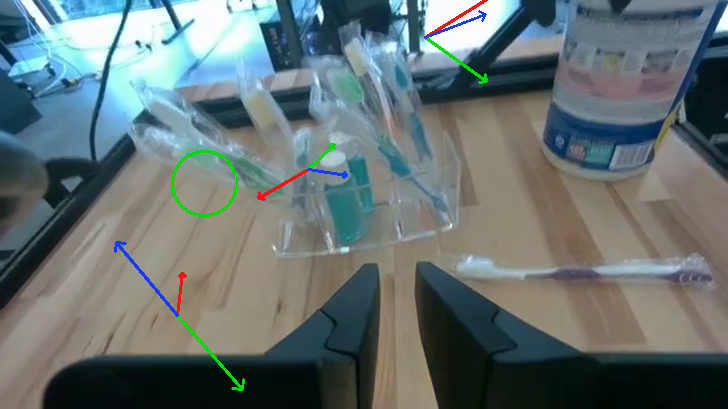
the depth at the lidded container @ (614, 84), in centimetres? About 30.3 cm from the camera.
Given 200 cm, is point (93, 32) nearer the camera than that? No
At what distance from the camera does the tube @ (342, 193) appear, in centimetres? Depth: 32.0 cm.
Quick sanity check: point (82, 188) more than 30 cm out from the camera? Yes
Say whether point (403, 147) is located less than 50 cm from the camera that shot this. Yes
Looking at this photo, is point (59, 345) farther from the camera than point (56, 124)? No
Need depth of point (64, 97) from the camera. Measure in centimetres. The camera is 315.8 cm from point (64, 97).
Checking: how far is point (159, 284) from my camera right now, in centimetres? Point (159, 284) sits about 36.4 cm away.
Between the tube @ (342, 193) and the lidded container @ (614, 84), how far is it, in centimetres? Estimated: 24.5 cm.
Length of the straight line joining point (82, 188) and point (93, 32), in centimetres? Somewhere around 469.8 cm.
